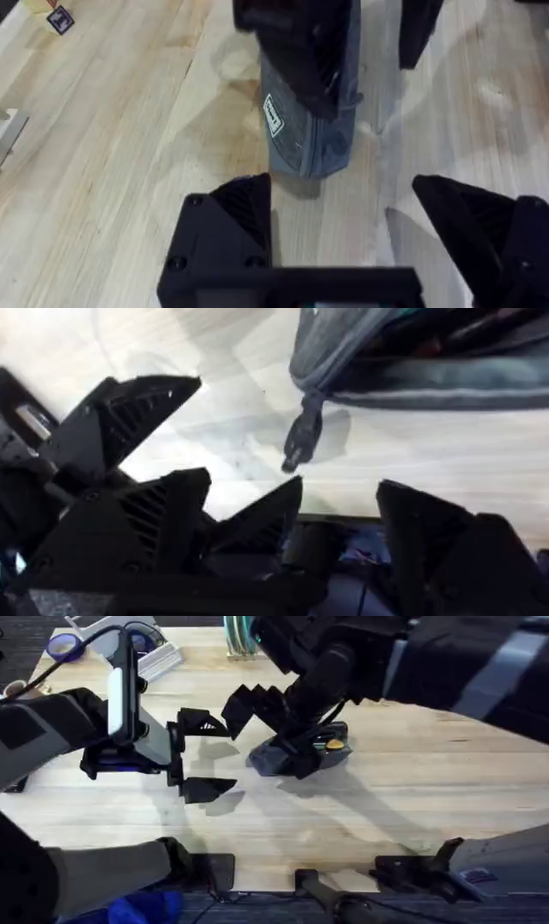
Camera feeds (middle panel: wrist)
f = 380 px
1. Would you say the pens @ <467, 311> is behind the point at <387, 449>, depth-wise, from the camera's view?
no
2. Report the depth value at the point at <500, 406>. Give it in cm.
15.1 cm
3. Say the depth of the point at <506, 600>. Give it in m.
0.102 m
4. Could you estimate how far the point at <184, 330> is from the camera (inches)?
13.0 in
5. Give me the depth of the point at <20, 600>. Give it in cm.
11.1 cm
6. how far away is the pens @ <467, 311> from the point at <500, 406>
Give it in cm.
5.8 cm
